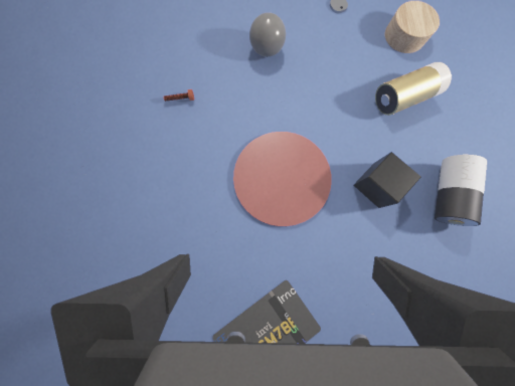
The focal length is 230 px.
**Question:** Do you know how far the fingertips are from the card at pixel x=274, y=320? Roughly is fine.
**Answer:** 12 cm.

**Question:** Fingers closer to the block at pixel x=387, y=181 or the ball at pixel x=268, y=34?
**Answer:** The block.

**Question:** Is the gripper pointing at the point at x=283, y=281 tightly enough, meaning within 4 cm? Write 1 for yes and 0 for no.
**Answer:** 0

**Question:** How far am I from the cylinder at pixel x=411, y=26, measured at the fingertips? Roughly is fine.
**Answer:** 30 cm.

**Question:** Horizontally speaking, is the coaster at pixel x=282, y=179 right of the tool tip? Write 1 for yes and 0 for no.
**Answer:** 1

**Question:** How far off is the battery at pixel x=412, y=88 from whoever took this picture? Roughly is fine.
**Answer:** 22 cm.

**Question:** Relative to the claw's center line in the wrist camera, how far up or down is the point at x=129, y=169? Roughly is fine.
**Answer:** 3 cm up.

